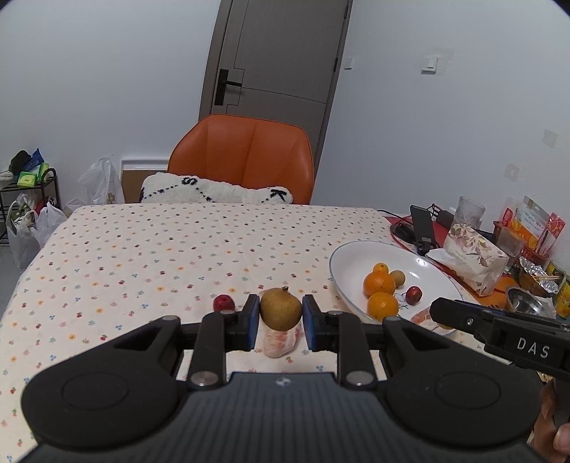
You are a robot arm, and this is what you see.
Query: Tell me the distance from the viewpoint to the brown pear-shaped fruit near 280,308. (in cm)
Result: 13.3 cm
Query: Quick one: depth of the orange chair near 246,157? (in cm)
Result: 85.0 cm
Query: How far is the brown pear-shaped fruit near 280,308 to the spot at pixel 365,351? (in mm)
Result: 65 mm
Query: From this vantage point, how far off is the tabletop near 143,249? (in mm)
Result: 348 mm
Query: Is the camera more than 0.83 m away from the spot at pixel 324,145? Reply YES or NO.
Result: YES
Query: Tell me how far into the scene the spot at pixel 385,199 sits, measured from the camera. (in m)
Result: 1.285 m
